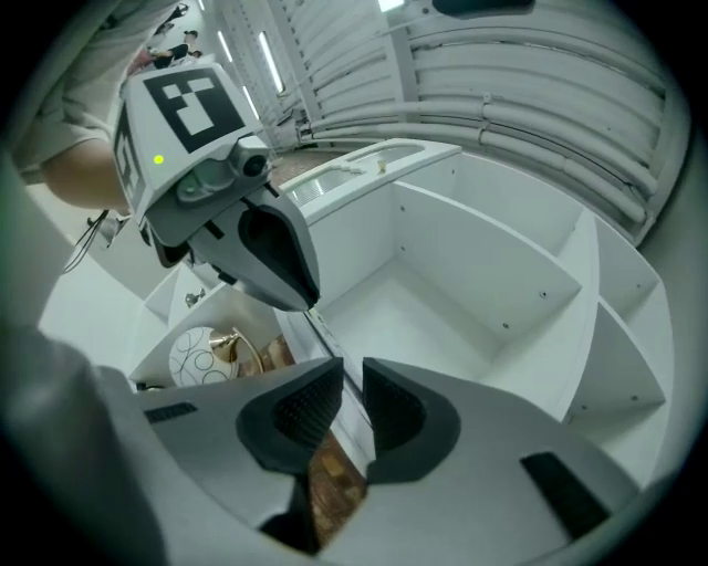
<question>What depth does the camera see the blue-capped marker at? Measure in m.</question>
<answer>Not in this picture.</answer>
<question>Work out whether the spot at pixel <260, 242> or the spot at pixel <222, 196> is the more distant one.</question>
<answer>spot at pixel <260, 242></answer>
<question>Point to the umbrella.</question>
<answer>Not in frame.</answer>
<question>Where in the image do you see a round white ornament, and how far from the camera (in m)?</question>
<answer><205, 357>, 0.198 m</answer>
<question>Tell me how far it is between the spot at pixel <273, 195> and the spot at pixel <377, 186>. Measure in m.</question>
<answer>0.253</answer>
